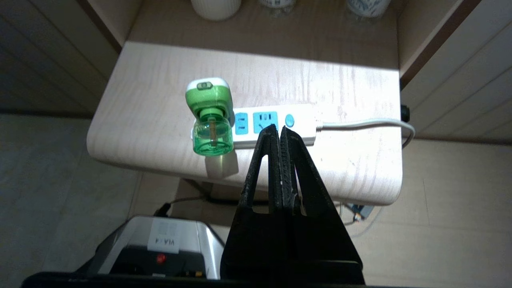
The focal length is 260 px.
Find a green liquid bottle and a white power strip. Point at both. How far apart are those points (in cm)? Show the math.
Green liquid bottle: pixel (209, 92), depth: about 28.1 cm
White power strip: pixel (294, 116), depth: about 35.1 cm
Offset in the image plane: about 10.6 cm
Depth offset = 35.1 - 28.1 = 7.0 cm
Distance = sqrt(offset in the image plane^2 + depth offset^2) = sqrt(10.6^2 + 7.0^2) = 12.7 cm
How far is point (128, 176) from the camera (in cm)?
116.8
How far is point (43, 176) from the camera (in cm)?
120.2
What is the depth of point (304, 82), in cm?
40.3
